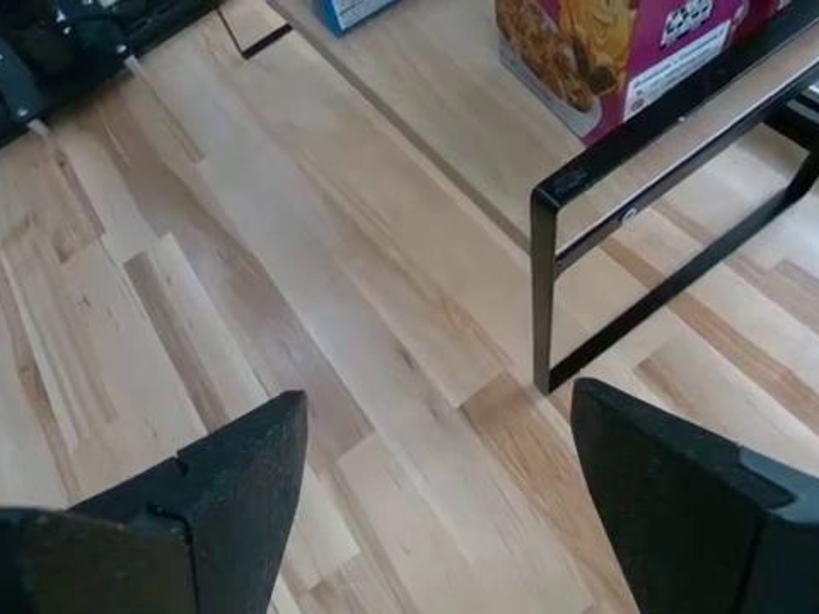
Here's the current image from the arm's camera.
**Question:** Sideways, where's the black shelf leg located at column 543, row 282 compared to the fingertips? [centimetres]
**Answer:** right 4.6

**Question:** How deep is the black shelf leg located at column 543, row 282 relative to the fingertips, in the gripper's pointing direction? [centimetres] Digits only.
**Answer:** 9.4

